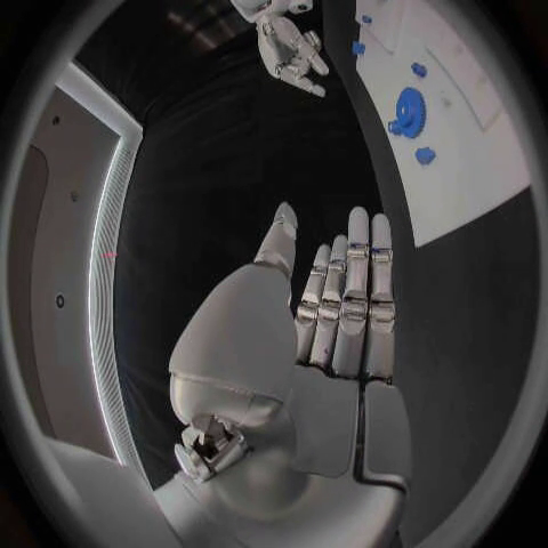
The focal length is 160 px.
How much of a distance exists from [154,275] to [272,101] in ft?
3.815

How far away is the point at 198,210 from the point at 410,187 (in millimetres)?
934

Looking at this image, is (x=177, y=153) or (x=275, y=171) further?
(x=177, y=153)

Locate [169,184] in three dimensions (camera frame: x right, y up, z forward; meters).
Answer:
(-0.783, 0.537, 0.909)

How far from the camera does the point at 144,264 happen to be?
861 mm

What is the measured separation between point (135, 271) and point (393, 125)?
143.3 cm

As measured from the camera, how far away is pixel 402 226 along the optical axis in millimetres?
225

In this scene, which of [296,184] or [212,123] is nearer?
[296,184]

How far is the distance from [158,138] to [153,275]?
1.206 m

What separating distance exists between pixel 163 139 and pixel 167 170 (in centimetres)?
44.7

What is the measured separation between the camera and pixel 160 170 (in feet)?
3.162

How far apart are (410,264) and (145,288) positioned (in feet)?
4.179

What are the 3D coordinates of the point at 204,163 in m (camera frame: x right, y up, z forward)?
(-0.466, 0.581, 0.851)

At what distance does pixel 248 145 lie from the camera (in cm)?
75.9

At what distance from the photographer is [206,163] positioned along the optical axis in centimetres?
84.9

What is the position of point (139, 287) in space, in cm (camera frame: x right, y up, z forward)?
(-95.9, -5.8, 84.9)

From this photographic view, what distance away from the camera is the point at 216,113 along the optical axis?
91.0cm

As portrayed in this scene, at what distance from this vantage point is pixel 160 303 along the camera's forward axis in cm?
79.1

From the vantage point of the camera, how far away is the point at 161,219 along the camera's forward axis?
0.874 m

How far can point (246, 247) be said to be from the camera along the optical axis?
0.701 meters
